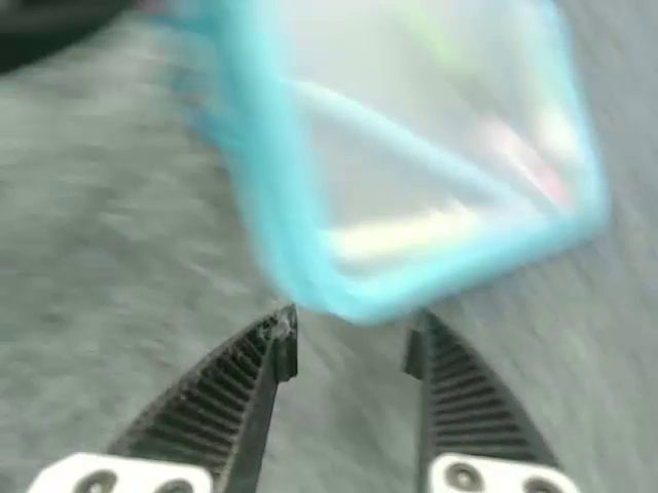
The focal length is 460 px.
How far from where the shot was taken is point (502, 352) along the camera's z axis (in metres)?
0.24

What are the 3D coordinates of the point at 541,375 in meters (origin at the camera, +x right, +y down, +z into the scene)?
(0.104, 0.066, 0.240)

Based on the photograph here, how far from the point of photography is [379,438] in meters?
0.21

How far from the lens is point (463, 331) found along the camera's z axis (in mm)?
232

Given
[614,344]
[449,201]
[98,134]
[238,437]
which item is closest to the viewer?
[238,437]

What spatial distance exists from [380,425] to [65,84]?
0.21 metres

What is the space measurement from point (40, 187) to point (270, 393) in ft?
0.49

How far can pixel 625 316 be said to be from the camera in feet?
0.86

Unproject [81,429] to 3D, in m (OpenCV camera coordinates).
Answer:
(-0.099, 0.071, 0.179)

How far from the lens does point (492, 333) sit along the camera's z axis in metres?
0.24

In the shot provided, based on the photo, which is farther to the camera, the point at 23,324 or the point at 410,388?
the point at 410,388

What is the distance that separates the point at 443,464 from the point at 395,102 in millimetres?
193

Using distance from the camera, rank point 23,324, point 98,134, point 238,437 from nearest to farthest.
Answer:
point 238,437 < point 23,324 < point 98,134

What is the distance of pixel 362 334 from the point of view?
0.22m

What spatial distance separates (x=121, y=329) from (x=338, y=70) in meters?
0.15

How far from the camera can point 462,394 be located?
3.71 inches

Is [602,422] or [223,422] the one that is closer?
[223,422]

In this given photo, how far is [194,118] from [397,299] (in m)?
0.12

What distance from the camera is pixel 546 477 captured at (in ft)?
0.24

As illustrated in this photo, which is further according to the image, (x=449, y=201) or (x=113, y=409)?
(x=449, y=201)

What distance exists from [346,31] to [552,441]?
229 millimetres

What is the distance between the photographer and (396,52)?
23.9 cm

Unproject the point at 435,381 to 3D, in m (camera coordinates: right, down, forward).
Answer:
(0.021, 0.029, 0.099)
